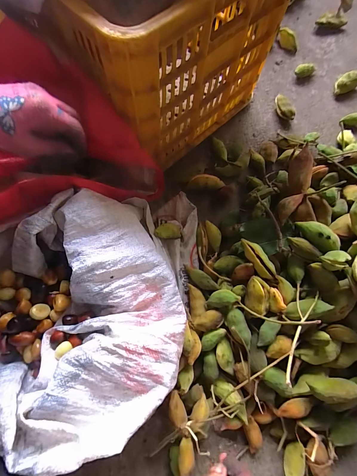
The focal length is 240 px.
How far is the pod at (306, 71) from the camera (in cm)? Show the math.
Edge pixels: (294, 71), (315, 71)
Real size: about 5.6 cm
Size in pixels = 315 - 294 = 21 px
Depth = focal length * real size / size in pixels = 240 * 5.6 / 21 = 64.0 cm
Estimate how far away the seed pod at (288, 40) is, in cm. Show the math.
Edge pixels: (286, 26), (286, 51)
Real size: about 6.9 cm
Size in pixels = 51 - 26 = 25 px
Depth = focal length * real size / size in pixels = 240 * 6.9 / 25 = 66.2 cm
